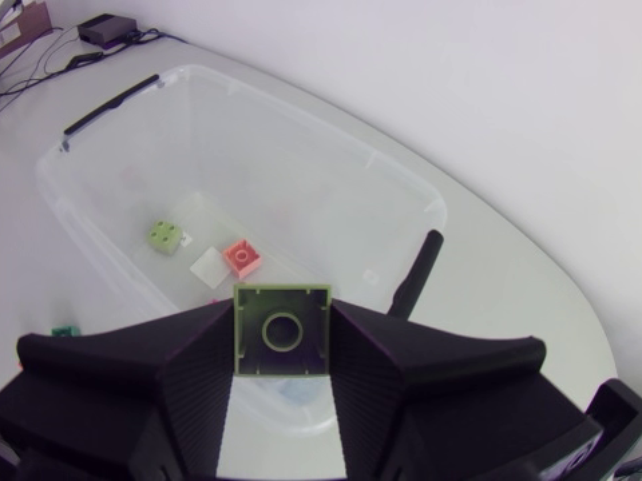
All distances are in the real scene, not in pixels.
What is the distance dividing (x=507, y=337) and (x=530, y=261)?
0.533 feet

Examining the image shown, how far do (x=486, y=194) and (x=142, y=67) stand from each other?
2.527 ft

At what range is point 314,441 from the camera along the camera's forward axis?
10.30 inches

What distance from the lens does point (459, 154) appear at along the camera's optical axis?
1.553 ft

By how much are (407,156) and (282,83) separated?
11.34 inches

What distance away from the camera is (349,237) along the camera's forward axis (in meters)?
0.288

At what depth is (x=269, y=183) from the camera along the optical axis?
0.972 ft

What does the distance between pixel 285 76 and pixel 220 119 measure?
35.9cm

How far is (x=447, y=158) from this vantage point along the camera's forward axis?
493 mm

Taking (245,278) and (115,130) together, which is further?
(245,278)

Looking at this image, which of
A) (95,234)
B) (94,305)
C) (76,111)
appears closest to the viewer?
(95,234)

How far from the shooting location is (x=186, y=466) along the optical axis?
0.045 m

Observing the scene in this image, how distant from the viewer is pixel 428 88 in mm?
424

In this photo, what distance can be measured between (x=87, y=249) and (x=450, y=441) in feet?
0.632

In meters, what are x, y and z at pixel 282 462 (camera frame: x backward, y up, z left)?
(-0.244, -0.224, 0.031)

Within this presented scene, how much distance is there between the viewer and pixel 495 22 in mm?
284

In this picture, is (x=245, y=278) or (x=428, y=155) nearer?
(x=245, y=278)

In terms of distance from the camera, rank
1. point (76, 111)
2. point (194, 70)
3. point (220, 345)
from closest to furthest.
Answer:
point (220, 345), point (194, 70), point (76, 111)

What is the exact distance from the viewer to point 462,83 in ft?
1.262

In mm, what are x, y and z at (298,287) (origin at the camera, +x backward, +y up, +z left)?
(-95, -15, 7)

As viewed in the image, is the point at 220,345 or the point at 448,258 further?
the point at 448,258

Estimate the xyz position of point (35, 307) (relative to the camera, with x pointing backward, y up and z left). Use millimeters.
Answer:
(-246, -92, 349)

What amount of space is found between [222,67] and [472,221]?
0.579 metres
